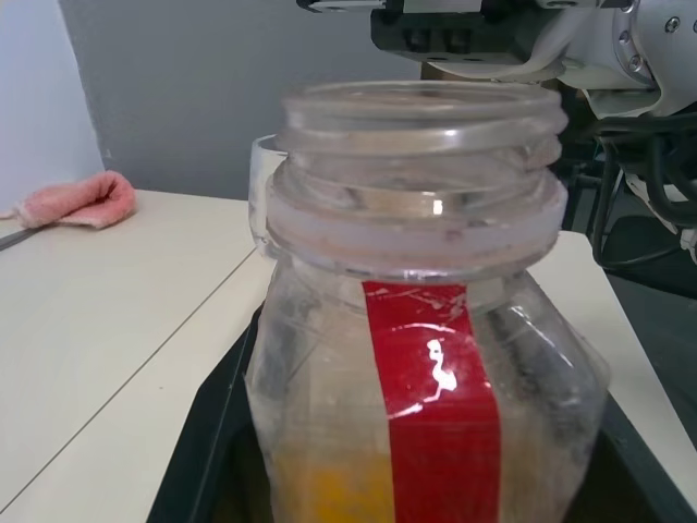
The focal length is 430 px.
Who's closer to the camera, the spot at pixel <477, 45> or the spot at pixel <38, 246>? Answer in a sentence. Of the spot at pixel <477, 45> and the spot at pixel <38, 246>, the camera is closer to the spot at pixel <477, 45>.
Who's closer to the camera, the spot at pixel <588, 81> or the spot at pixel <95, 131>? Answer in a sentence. Of the spot at pixel <588, 81> and the spot at pixel <95, 131>, the camera is closer to the spot at pixel <588, 81>.
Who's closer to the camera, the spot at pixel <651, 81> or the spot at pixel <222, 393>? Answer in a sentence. Of the spot at pixel <651, 81> and the spot at pixel <222, 393>, the camera is closer to the spot at pixel <222, 393>.
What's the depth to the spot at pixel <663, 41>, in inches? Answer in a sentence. The distance between the camera and the spot at pixel <663, 41> comes out to 6.5 inches.
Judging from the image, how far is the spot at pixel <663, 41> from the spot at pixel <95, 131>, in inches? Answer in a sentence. Measured in 3D, the distance from the spot at pixel <663, 41> to the spot at pixel <95, 131> is 30.3 inches.
